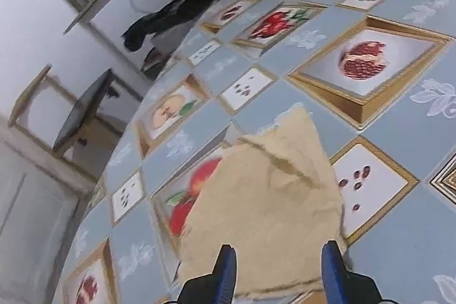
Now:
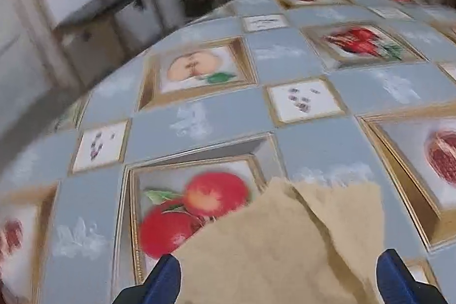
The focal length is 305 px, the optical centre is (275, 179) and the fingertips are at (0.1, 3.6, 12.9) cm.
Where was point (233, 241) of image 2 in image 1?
[217, 190]
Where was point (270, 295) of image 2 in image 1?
[252, 209]
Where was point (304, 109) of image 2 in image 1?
[247, 94]
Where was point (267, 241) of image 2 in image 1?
[236, 178]
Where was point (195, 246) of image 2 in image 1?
[198, 206]
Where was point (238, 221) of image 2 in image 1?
[215, 178]
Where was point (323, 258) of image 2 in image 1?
[270, 165]
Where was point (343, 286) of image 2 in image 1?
[289, 173]
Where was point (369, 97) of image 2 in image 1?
[290, 58]
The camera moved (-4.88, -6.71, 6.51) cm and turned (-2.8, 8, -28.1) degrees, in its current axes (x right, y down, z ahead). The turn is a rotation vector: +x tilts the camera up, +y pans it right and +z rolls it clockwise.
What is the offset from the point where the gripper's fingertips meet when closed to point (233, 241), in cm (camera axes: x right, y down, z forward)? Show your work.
In image 1: (217, 190)
Lens distortion: small
Without the rotation = (217, 190) rotated by (2.8, -8, 28.1) degrees = (178, 136)
Parallax in y = 136 - 241 = -105 px
Pixels from centre = 136 - 179 = -43 px
Depth = (focal length * move down - pixels from centre * move ahead) / parallax = (305 * (-6.71) - (-43) * 6.51) / (-105) = (-2046.55 - (-279.93)) / (-105) = -1766.62 / (-105) = 16.8 cm
Right of the camera = (x - centre x) * depth / focal length = (233 - 275) * 16.8 / 305 = -2.3 cm
Down from the camera = (y - centre y) * depth / focal length = (241 - 179) * 16.8 / 305 = 3.4 cm
From the fingertips = (right, down, depth) - fingertips = (-2.3, 3.4, 16.8) - (0.1, 3.6, 12.9) = (-2.4, -0.2, 3.9) cm
Would the fingertips close on that exact spot? no
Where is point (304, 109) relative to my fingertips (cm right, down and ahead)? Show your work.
In image 1: (247, 94)
Lens distortion: small
Without the rotation = (247, 94) rotated by (2.8, -8, 28.1) degrees = (253, 63)
Parallax in x = 253 - 304 = -51 px
Pixels from centre = 253 - 275 = -22 px
Depth = (focal length * move right - pixels from centre * move ahead) / parallax = (305 * (-4.88) - (-22) * 6.51) / (-51) = (-1488.4 - (-143.22)) / (-51) = -1345.18 / (-51) = 26.4 cm
Right of the camera = (x - centre x) * depth / focal length = (304 - 275) * 26.4 / 305 = 2.5 cm
Down from the camera = (y - centre y) * depth / focal length = (109 - 179) * 26.4 / 305 = -6.1 cm
From the fingertips = (right, down, depth) - fingertips = (2.5, -6.1, 26.4) - (0.1, 3.6, 12.9) = (2.4, -9.7, 13.5) cm
Would the fingertips close on that exact spot? no
